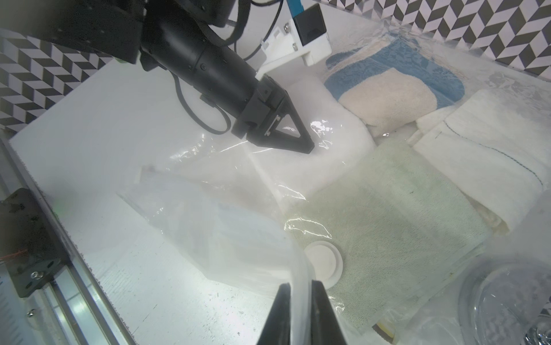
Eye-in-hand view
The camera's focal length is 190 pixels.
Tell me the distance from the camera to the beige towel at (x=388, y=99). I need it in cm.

31.9 centimetres

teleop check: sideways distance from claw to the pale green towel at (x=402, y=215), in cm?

Right: 14.9 centimetres

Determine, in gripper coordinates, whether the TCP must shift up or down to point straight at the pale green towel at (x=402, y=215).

Down

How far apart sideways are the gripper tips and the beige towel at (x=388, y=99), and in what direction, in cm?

Right: 16.9 centimetres

